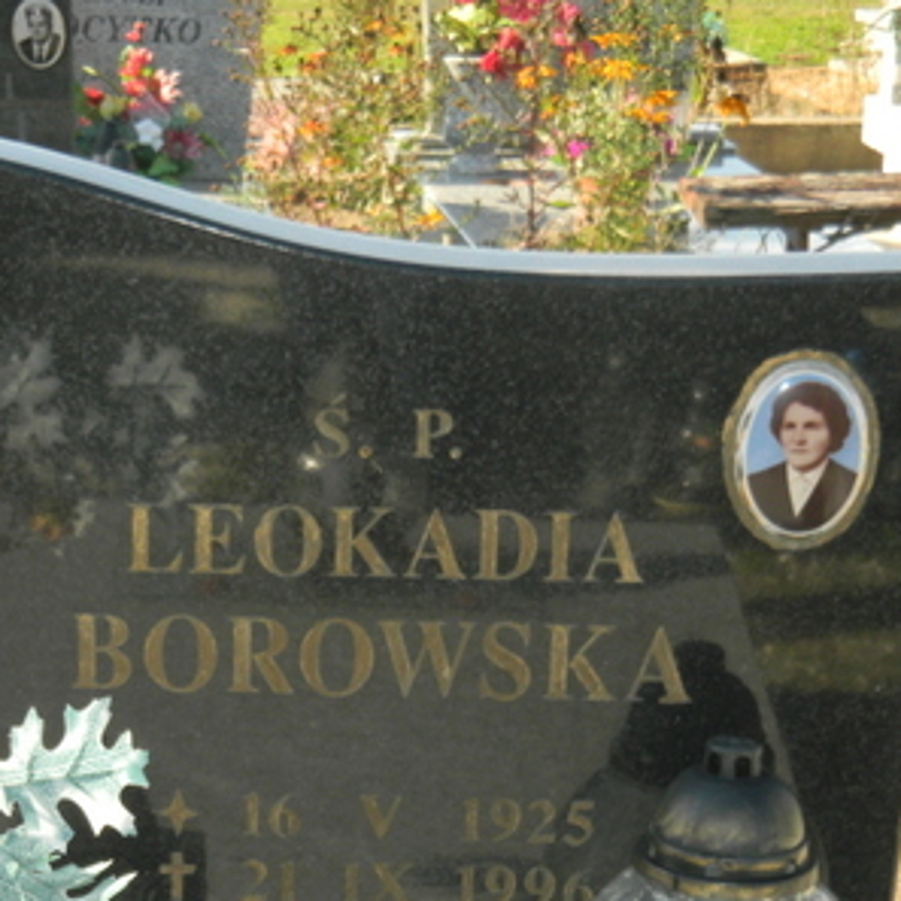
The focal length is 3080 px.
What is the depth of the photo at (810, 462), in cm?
195.0
